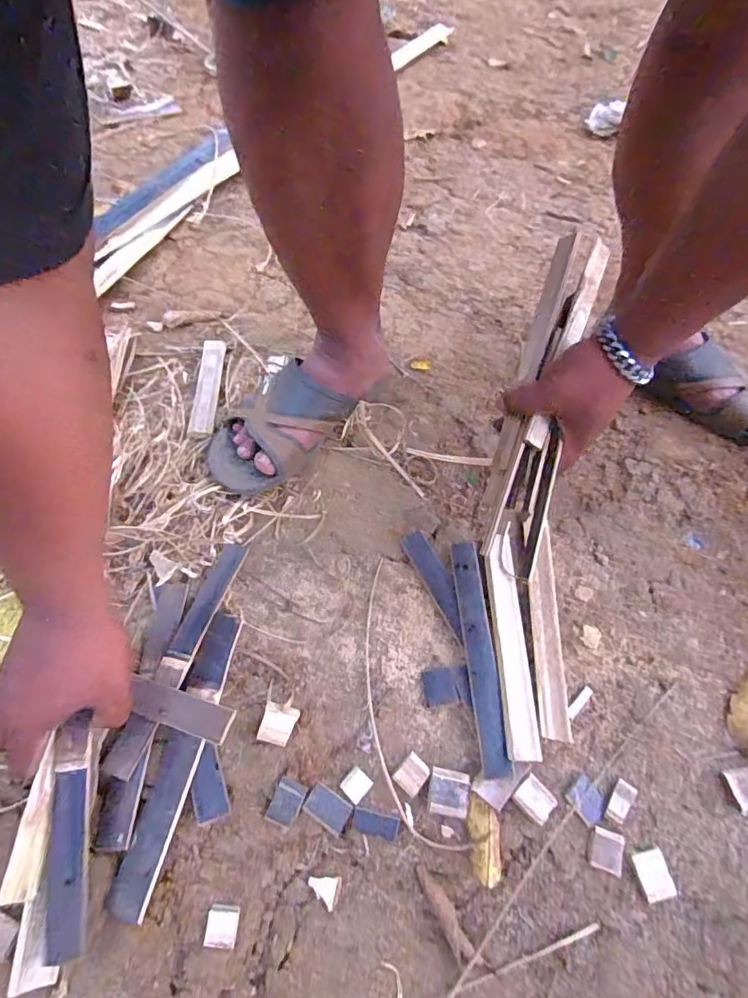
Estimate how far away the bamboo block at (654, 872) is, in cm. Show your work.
Edges: (643, 850), (664, 901)
Physical span ~ 4.2 cm
Span in pixels = sqrt((664 - 643)**2 + (901 - 850)**2) = 55 px
Focal length ~ 510 px
Distance = focal length * physical span / span in pixels = 510 * 4.2 / 55 = 38.9 cm
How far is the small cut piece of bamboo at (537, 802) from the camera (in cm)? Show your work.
Edges: (519, 785), (550, 816)
Physical span ~ 3.5 cm
Span in pixels = sqrt((550 - 519)**2 + (816 - 785)**2) = 44 px
Distance = focal length * physical span / span in pixels = 510 * 3.5 / 44 = 40.6 cm
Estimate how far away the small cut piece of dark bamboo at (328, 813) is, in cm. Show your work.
Edges: (308, 794), (347, 823)
Physical span ~ 3.8 cm
Span in pixels = sqrt((347 - 308)**2 + (823 - 794)**2) = 49 px
Distance = focal length * physical span / span in pixels = 510 * 3.8 / 49 = 39.6 cm
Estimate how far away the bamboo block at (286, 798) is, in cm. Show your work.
Edges: (295, 781), (277, 824)
Physical span ~ 3.8 cm
Span in pixels = sqrt((295 - 277)**2 + (824 - 781)**2) = 47 px
Distance = focal length * physical span / span in pixels = 510 * 3.8 / 47 = 41.2 cm
